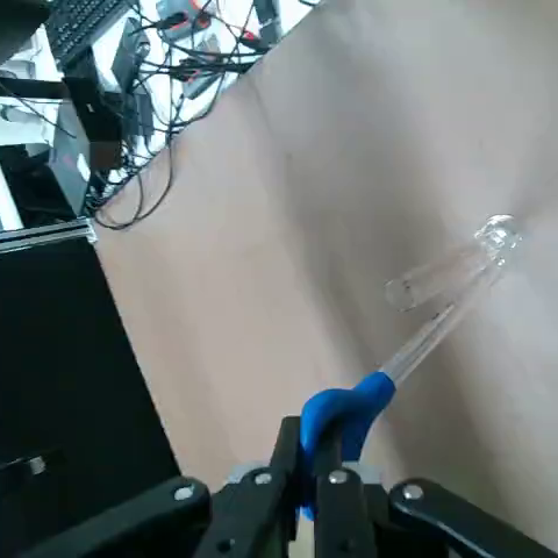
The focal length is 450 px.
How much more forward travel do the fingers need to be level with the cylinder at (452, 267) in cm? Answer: 30.2 cm
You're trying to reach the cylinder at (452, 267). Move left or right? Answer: right
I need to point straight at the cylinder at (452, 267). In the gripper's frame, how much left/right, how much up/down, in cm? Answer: 12.2 cm right / 3.3 cm up
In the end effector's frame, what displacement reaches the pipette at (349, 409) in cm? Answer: 1.2 cm right / 1.0 cm up / 0.0 cm forward
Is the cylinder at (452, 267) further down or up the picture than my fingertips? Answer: up
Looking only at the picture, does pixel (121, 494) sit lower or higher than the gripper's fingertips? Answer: lower
